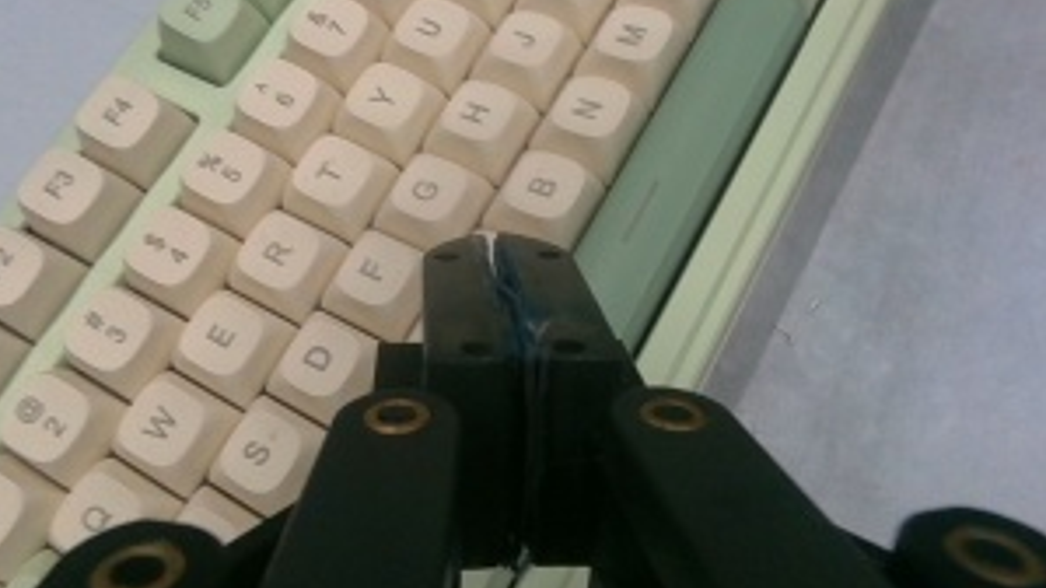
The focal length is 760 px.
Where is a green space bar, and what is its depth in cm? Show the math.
Pixel: (634, 250)
Endpoints: (658, 108), (741, 153)
Size in pixels = sqrt((741 - 658)**2 + (153 - 108)**2) = 94 px
Actual size ~ 1.8 cm
Depth = focal length * actual size / size in pixels = 760 * 1.8 / 94 = 14.6 cm
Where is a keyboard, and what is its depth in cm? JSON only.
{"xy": [386, 92], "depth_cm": 15.1}
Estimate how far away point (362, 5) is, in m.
0.160
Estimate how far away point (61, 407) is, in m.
0.135
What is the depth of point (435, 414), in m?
0.078
